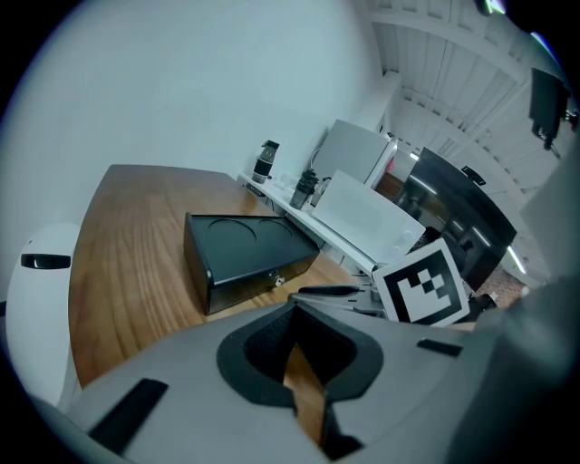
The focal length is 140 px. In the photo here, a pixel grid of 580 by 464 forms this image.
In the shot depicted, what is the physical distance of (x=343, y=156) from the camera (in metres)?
0.982

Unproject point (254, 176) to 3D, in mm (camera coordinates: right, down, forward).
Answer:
(-222, -337, 738)

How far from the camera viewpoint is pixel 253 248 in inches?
8.44

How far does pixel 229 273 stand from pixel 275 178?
102.2 centimetres

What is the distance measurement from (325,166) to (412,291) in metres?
1.186

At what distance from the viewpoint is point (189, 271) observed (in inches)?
7.58

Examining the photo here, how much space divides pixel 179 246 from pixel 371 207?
626 mm

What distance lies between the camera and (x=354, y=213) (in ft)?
1.810

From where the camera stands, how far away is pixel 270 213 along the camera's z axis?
555 millimetres

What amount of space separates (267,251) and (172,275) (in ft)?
0.531

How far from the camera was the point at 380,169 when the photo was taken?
2.842ft

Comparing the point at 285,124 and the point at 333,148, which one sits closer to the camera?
the point at 285,124

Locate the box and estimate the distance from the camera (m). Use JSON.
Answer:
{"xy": [245, 254], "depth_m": 0.195}

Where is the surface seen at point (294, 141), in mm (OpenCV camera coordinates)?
(17, -713, 932)

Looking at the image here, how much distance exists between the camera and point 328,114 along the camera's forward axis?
0.949m

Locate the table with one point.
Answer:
(136, 272)

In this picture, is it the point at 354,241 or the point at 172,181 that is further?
the point at 354,241

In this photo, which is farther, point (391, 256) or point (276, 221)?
point (391, 256)

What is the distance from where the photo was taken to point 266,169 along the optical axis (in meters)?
0.723
